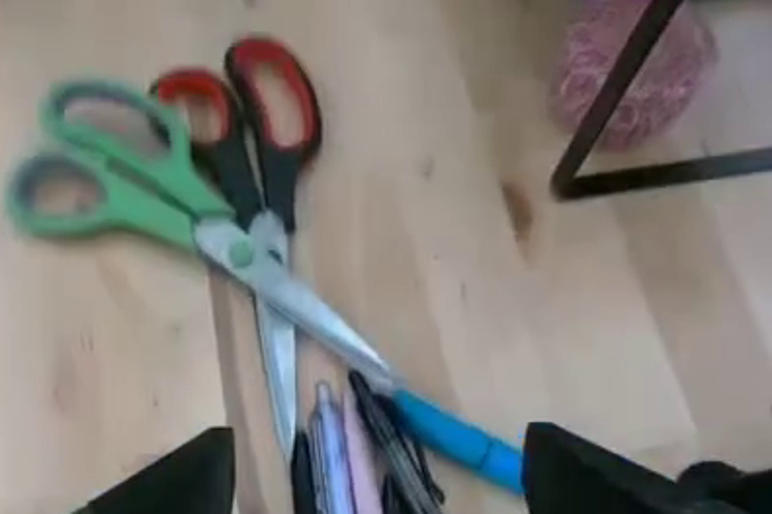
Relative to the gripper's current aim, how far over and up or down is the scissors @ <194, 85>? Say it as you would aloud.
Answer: Left by three inches, then up by three inches.
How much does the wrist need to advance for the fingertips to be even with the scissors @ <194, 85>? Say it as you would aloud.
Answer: Eight inches.
